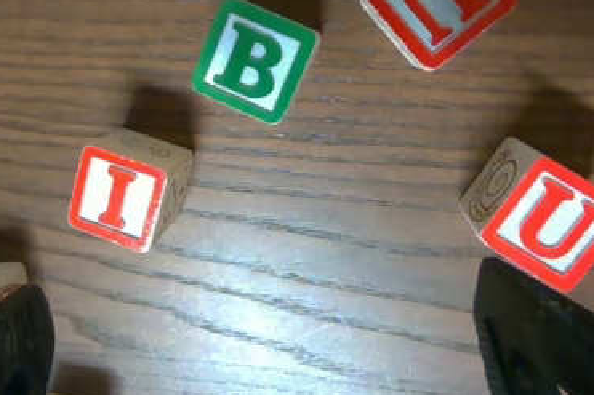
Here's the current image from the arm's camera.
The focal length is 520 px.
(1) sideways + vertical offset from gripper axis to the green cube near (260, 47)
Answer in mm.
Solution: 4 millimetres right; 29 millimetres up.
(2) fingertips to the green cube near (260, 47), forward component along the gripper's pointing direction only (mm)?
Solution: 76 millimetres.
